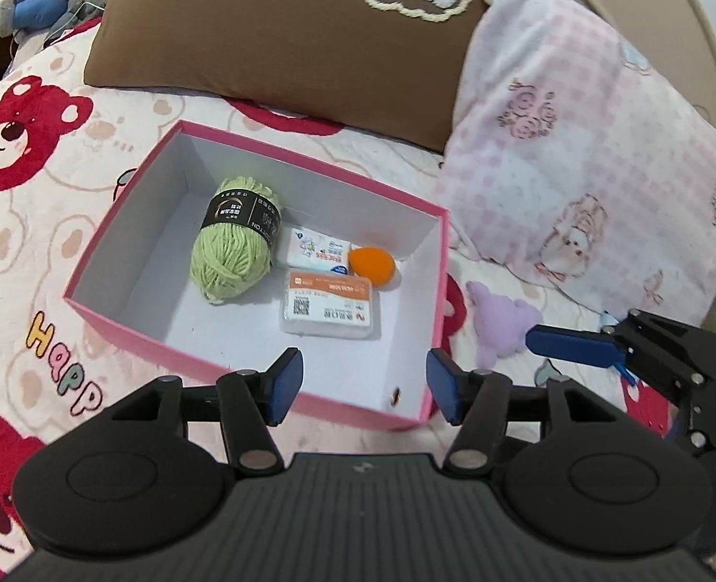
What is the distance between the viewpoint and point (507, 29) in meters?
0.308

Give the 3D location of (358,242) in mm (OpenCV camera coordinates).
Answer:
(1, -55, 405)

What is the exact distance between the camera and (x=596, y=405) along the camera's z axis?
72 millimetres

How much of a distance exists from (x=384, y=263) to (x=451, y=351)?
0.129 metres

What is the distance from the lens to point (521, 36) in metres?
0.306

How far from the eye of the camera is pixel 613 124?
1.114 feet

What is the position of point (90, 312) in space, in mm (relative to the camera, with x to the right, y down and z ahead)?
(-186, 18, 198)

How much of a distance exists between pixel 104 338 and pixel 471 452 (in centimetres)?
34.5

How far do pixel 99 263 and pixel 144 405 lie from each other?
0.741ft

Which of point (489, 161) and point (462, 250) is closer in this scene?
point (489, 161)

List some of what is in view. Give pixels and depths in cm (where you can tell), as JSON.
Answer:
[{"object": "pink box", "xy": [117, 207], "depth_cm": 23.9}, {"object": "bedspread", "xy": [36, 226]}, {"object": "small purple plush", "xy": [501, 324], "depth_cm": 40.0}, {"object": "white tissue pack", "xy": [319, 250], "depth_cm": 37.4}, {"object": "pink checked blanket", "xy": [587, 154], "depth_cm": 36.0}, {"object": "orange sponge", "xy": [372, 263], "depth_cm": 37.5}]

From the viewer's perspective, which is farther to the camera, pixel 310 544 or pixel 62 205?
pixel 62 205

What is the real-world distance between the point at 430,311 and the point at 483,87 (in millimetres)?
284

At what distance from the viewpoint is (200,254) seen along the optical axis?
11.62 inches

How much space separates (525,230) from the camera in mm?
414

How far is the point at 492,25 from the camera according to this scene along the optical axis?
1.004 ft

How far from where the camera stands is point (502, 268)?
0.471m

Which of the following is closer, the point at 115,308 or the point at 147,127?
the point at 115,308
